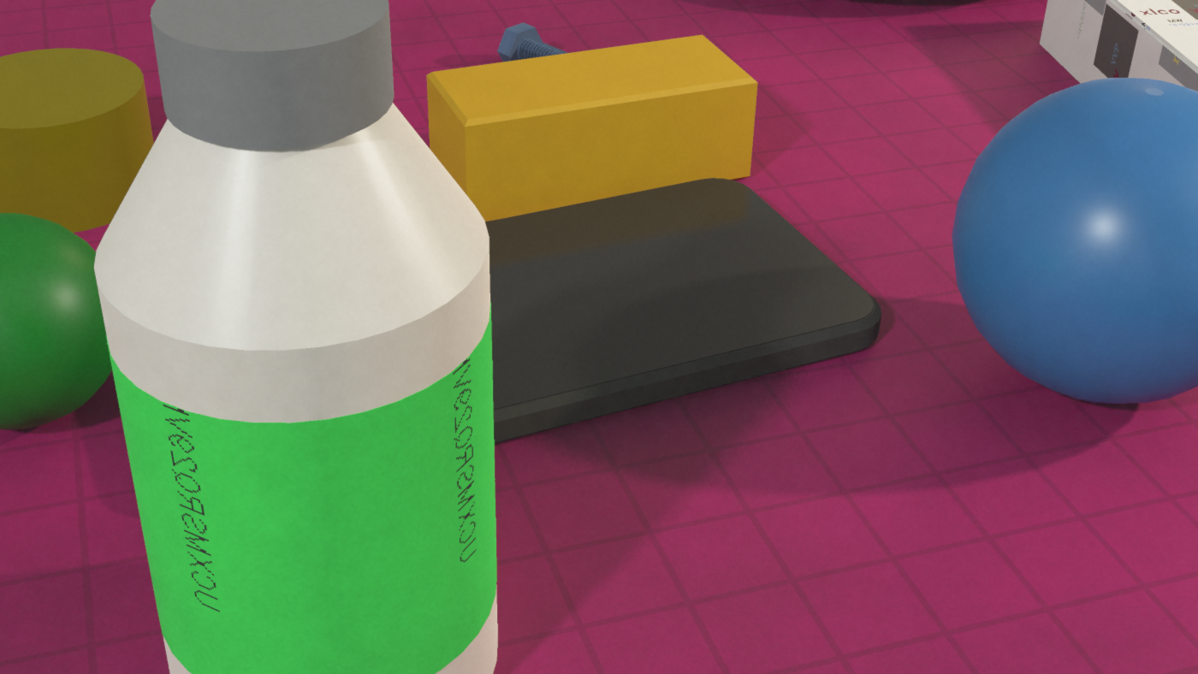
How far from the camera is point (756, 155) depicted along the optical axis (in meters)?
0.419

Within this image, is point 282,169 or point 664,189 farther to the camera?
point 664,189

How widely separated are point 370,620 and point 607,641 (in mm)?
55

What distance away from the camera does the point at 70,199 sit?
371 millimetres

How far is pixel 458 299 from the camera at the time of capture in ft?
0.674

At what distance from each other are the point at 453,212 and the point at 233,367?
37 mm

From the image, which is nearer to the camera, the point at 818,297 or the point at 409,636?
the point at 409,636

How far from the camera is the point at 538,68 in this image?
393mm

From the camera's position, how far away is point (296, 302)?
0.193 m

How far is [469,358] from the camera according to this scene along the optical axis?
213mm

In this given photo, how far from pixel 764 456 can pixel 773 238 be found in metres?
0.075

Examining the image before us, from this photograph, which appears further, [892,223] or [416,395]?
[892,223]

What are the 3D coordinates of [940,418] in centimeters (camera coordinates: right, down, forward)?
(7.1, 1.7, 31.8)

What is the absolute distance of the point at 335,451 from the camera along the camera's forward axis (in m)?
0.203

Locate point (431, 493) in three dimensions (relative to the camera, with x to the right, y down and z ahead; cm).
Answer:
(-2.4, 2.2, 21.6)

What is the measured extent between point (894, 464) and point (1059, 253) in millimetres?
53

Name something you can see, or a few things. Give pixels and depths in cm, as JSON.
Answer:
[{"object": "bottle", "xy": [303, 356], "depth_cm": 19.4}, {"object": "block", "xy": [591, 124], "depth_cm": 37.9}]

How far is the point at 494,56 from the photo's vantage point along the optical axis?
1.550 feet
